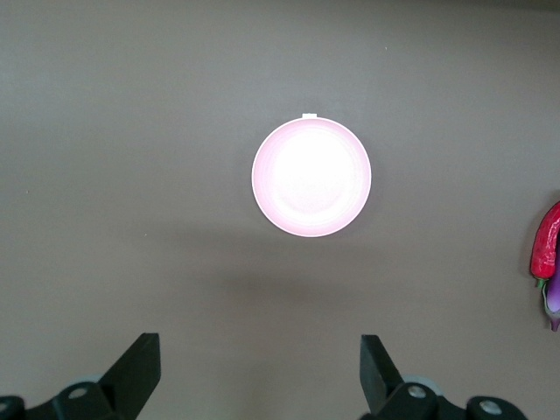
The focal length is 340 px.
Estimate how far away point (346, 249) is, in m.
0.599
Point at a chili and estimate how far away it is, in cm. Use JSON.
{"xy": [546, 243], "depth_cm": 57.3}
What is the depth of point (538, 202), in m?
0.578
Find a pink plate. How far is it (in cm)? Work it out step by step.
Pixel: (311, 178)
Edge pixels: (268, 219), (354, 134)
Span in the image = √((354 - 268)² + (219 - 134)²) = 121 px
True span ≈ 20.0 cm
Distance = focal length · true span / span in the image = 340 · 20.0 / 121 = 56.2 cm
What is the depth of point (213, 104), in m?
0.568
